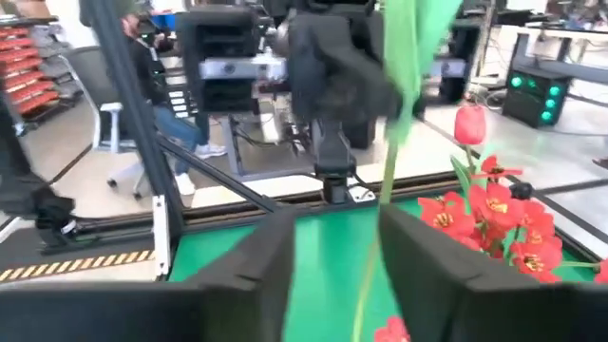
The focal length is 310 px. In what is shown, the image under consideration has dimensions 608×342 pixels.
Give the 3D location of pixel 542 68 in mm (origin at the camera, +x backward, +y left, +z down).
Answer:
(-3157, -2484, -1036)

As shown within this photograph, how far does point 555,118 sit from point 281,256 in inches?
157.81

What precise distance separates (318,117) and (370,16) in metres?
0.071

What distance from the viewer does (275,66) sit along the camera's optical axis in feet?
0.569

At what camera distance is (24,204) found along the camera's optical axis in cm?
59.4

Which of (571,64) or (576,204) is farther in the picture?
(571,64)

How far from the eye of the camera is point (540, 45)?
3286 mm

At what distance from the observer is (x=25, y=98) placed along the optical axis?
4.036 metres

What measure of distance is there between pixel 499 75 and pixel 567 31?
116.4cm

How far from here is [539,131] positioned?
305.9 centimetres

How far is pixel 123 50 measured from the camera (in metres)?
0.507

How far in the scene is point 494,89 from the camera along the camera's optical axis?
12.506 ft

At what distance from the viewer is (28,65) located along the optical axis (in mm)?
4158

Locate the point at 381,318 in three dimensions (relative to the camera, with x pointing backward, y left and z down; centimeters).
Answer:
(-47.6, -12.2, 23.2)

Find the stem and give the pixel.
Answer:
(387, 181)

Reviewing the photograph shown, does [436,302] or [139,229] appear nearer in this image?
[436,302]

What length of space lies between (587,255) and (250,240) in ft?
2.299

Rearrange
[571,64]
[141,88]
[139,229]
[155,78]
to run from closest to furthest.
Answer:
1. [141,88]
2. [139,229]
3. [155,78]
4. [571,64]
